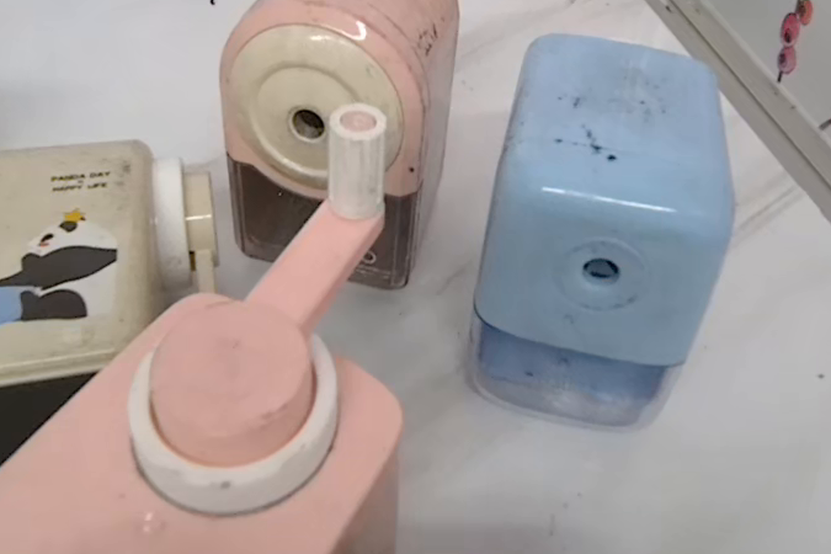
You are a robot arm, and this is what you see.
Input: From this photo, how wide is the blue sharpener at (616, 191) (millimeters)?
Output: Best guess: 50 mm.
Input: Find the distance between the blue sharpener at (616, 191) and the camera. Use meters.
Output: About 0.172 m.
